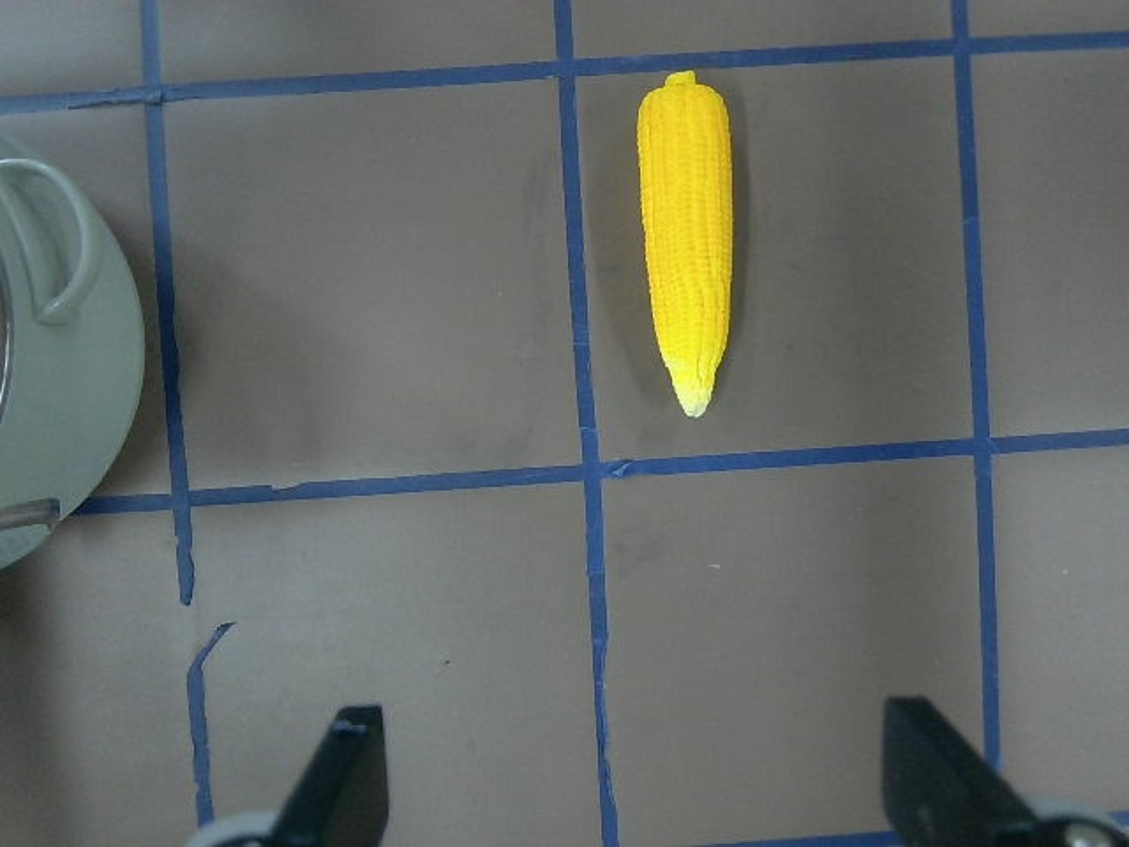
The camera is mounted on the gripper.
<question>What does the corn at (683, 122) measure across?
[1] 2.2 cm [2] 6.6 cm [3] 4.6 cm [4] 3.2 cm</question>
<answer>3</answer>
